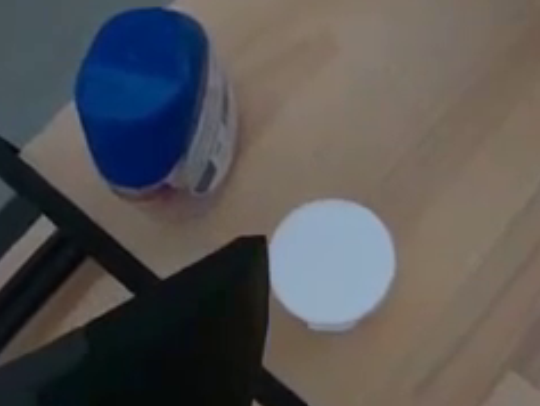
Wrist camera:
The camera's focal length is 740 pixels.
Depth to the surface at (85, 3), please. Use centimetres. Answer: 151.1 cm or so.
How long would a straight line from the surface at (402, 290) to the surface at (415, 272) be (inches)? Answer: Best guess: 0.4 in.
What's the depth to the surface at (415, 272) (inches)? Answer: It's 12.7 in away.
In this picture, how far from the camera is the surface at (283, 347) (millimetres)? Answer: That's 322 mm.
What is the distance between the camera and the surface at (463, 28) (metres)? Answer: Close to 0.346 m.
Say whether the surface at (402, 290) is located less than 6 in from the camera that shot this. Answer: no
